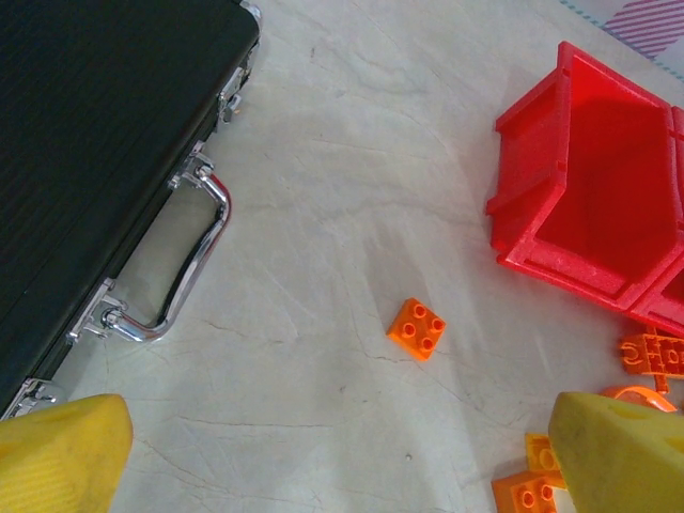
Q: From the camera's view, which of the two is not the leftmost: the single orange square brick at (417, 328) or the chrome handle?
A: the single orange square brick
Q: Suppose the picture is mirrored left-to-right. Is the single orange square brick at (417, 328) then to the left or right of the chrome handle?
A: left
